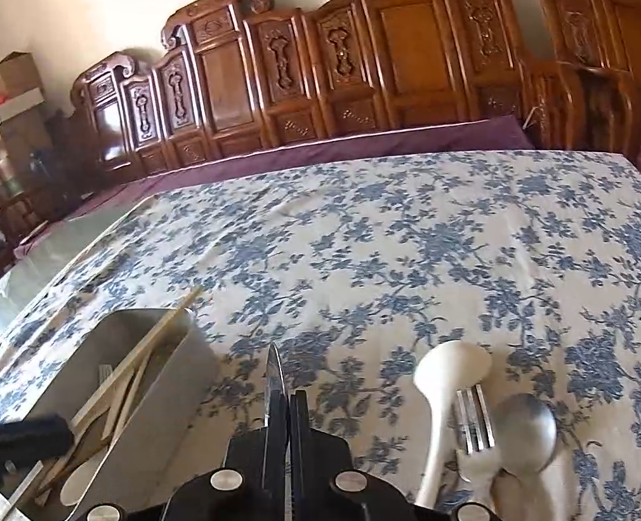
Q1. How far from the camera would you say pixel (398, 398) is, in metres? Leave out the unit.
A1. 0.251

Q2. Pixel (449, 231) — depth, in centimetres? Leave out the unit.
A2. 41.5

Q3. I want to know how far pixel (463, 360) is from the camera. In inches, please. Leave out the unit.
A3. 9.2

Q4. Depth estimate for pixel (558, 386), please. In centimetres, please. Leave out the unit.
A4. 22.0

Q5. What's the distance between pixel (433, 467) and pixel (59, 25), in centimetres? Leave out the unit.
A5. 236.3

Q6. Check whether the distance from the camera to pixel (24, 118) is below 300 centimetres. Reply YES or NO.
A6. YES

